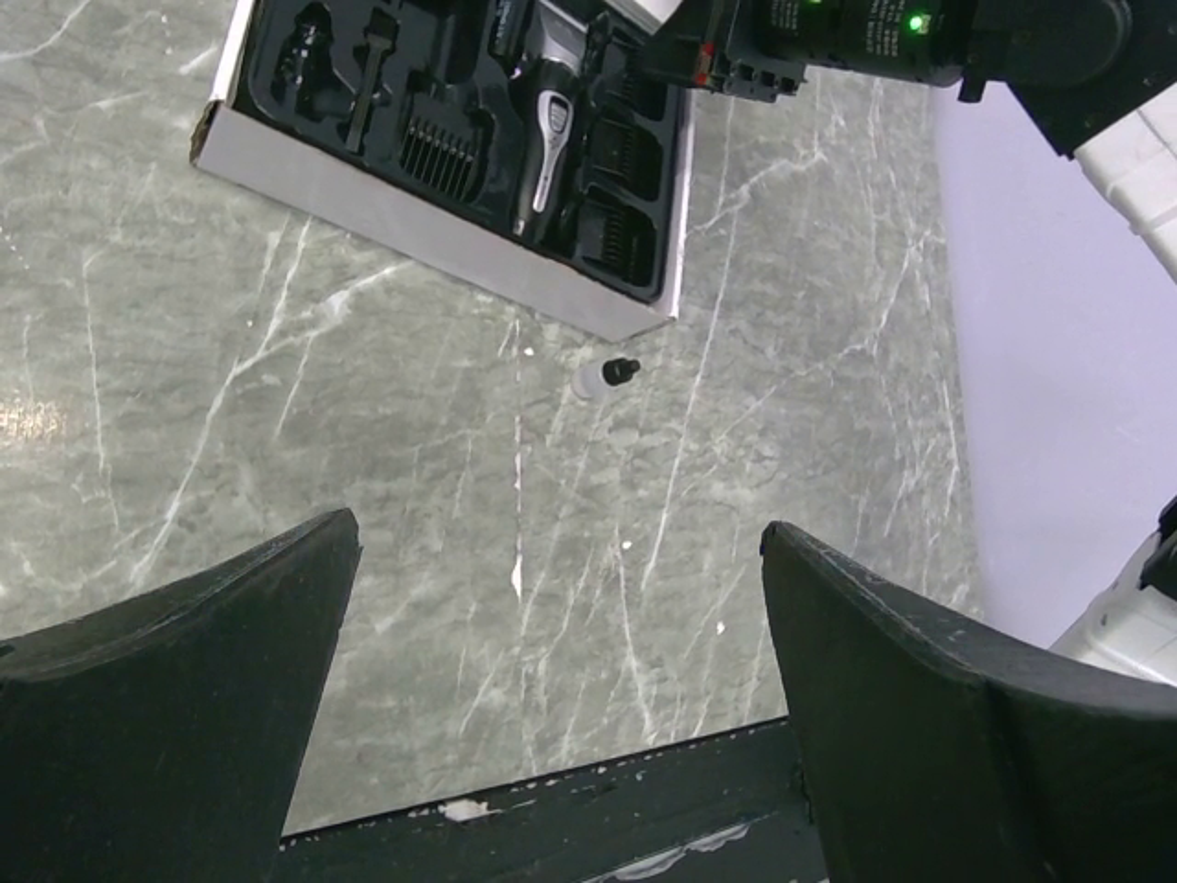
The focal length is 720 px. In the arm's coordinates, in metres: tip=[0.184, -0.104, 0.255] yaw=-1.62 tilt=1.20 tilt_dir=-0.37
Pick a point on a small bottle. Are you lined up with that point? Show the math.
Small bottle: pixel (594, 378)
Spot straight below the gripper: (246, 564)
Gap right in the image ≈ 0.189 m
Gap up in the image ≈ 0.123 m
Image right, in the arm's axes = (cos(yaw), sin(yaw)) = (cos(-1.62), sin(-1.62)) = (-0.049, -0.999)
Image up, in the arm's axes = (-sin(yaw), cos(yaw)) = (0.999, -0.049)
Move = gap right · image right + gap up · image up = 0.189 · (-0.049, -0.999) + 0.123 · (0.999, -0.049) = (0.114, -0.195) m
New position = tip + move = (0.184, -0.104) + (0.114, -0.195) = (0.298, -0.299) m
Length of the move = √(0.114² + (-0.195)²) = 0.226 m
Lined up (within 0.02 m)? 0.226 ≥ 0.02, so no
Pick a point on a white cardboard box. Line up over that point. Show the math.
White cardboard box: pixel (239, 148)
Spot straight below the gripper: (246, 564)
Gap right in the image ≈ -0.032 m
Gap up in the image ≈ 0.185 m
Image right, in the arm's axes = (cos(yaw), sin(yaw)) = (cos(-1.62), sin(-1.62)) = (-0.049, -0.999)
Image up, in the arm's axes = (-sin(yaw), cos(yaw)) = (0.999, -0.049)
Move = gap right · image right + gap up · image up = -0.032 · (-0.049, -0.999) + 0.185 · (0.999, -0.049) = (0.186, 0.023) m
New position = tip + move = (0.184, -0.104) + (0.186, 0.023) = (0.370, -0.081) m
Length of the move = √(0.186² + 0.023²) = 0.187 m
Lined up before moving (within 0.02 m)? 0.187 ≥ 0.02, so no
